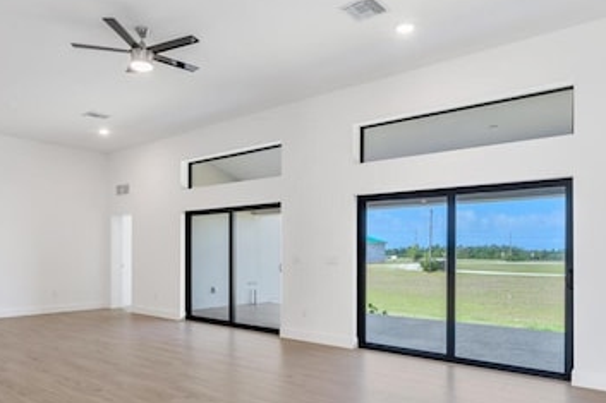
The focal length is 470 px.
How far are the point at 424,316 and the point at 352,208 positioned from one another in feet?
5.11

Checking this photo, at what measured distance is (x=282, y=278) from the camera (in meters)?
6.59

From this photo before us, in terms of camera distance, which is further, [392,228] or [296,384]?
[392,228]

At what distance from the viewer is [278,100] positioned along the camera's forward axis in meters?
6.61

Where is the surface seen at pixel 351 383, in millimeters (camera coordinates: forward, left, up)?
(4299, -431, -1703)

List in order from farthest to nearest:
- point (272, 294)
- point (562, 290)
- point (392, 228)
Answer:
point (272, 294) → point (392, 228) → point (562, 290)

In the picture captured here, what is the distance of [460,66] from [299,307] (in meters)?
3.56

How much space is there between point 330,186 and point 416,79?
5.38 ft

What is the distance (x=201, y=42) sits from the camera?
4634 mm

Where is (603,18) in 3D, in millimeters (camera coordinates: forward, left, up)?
(4488, -2628, 1606)

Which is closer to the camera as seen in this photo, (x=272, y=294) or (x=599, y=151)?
(x=599, y=151)

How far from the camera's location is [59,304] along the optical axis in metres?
8.63

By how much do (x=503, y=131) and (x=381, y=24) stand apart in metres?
1.76

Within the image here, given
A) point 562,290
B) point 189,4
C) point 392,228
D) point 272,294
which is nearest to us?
point 189,4

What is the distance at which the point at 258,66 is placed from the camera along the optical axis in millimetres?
5314

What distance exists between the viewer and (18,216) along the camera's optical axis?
8143 mm

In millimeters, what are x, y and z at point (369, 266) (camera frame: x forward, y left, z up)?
(5939, -817, -838)

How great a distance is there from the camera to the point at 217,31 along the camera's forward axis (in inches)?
175

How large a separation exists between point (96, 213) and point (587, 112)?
8.54m

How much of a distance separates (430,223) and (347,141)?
1.48 m

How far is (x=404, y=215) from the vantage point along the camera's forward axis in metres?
5.75

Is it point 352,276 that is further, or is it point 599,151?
point 352,276

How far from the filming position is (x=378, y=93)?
5868mm
